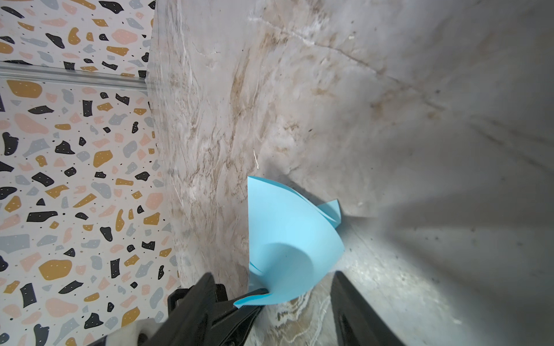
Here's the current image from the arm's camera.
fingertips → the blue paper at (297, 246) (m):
0.06
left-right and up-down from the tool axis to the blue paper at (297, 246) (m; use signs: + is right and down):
[0.02, 0.03]
